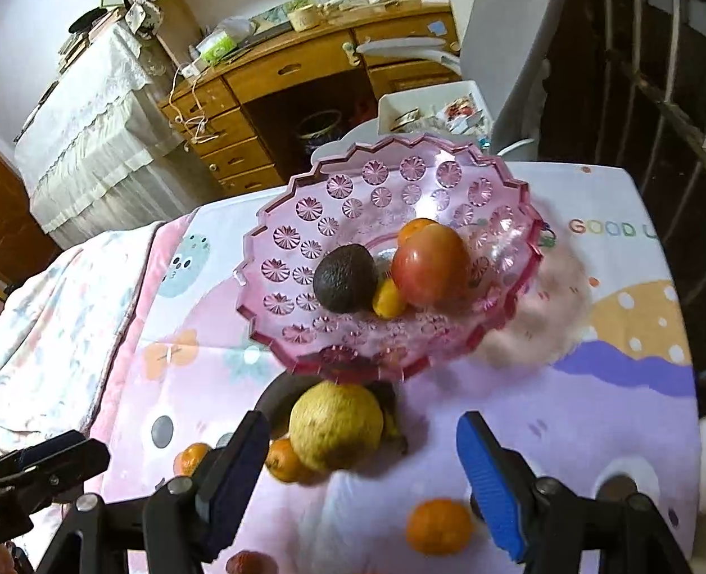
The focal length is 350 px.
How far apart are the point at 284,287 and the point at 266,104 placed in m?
1.245

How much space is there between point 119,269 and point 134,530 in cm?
95.5

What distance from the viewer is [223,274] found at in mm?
432

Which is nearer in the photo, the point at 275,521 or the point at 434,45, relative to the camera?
the point at 275,521

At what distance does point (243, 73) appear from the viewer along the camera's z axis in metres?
1.005

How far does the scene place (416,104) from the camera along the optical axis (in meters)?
0.786

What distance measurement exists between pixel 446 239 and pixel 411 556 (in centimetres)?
24.4

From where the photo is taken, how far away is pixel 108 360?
62.3cm

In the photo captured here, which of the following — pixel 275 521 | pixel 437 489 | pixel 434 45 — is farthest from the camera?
pixel 434 45

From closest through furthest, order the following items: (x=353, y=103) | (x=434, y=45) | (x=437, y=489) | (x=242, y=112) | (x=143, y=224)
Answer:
(x=437, y=489) → (x=434, y=45) → (x=242, y=112) → (x=353, y=103) → (x=143, y=224)

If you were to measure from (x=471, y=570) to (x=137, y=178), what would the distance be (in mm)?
1745

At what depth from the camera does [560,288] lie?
0.901 feet

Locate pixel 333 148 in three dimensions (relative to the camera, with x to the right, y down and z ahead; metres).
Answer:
(-0.028, -0.196, 0.459)

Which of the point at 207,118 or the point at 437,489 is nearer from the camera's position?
the point at 437,489

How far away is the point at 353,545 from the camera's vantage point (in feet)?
0.700

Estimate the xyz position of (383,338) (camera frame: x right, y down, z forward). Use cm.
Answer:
(2.5, 4.2, 27.8)

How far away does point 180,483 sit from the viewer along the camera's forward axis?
0.231 feet

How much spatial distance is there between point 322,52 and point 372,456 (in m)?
1.126

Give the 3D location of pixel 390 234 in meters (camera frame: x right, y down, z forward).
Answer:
(0.040, -0.057, 0.367)

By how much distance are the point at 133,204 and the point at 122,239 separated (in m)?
0.762

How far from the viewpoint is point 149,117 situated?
3.846 ft

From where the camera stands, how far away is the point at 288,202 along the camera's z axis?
36.8cm

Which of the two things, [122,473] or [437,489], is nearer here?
[437,489]
